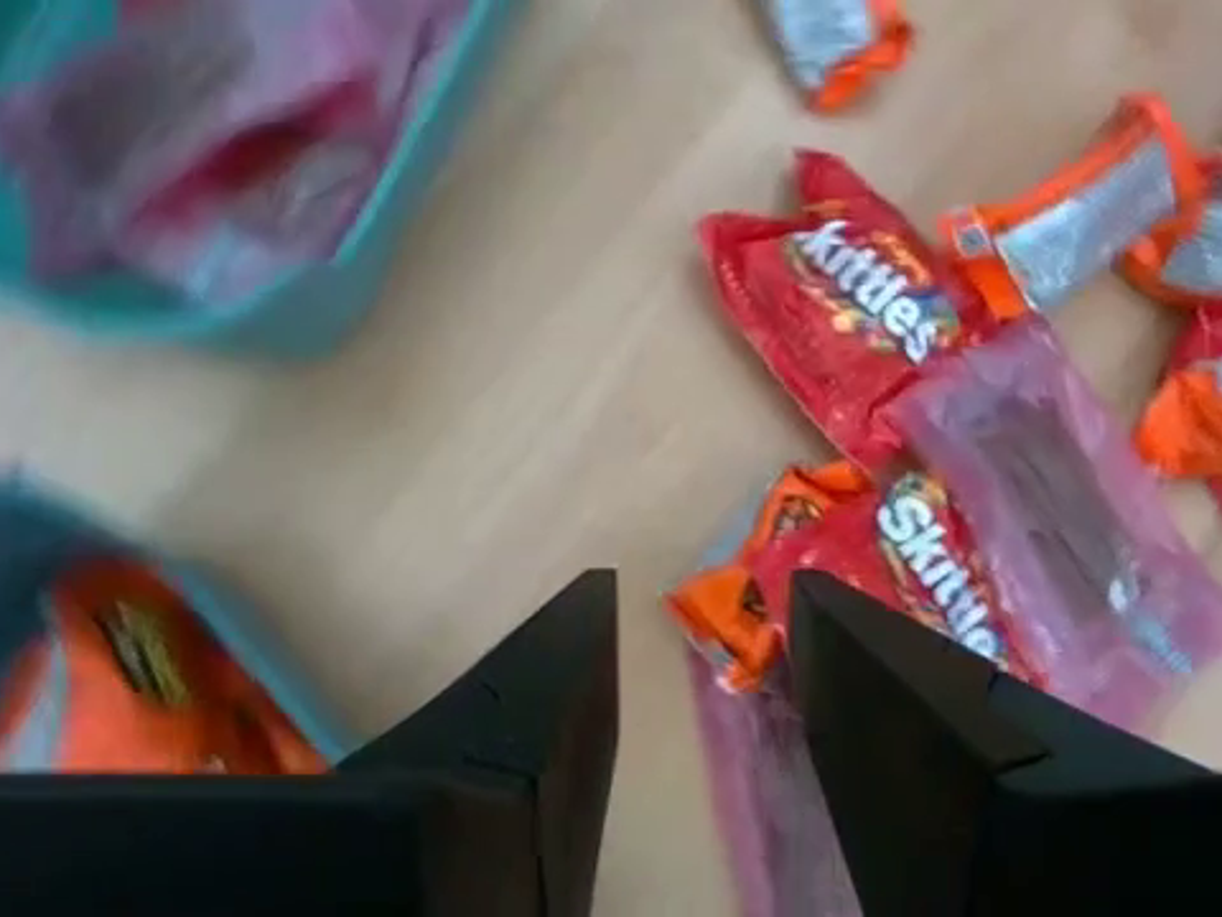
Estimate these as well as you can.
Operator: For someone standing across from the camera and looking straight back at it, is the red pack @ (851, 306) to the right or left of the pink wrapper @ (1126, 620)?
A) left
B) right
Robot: B) right
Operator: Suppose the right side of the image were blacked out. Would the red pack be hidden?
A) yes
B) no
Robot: A) yes
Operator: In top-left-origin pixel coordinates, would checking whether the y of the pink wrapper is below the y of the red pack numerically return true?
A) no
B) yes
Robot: A) no
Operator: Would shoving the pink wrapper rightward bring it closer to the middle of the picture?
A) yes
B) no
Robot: B) no
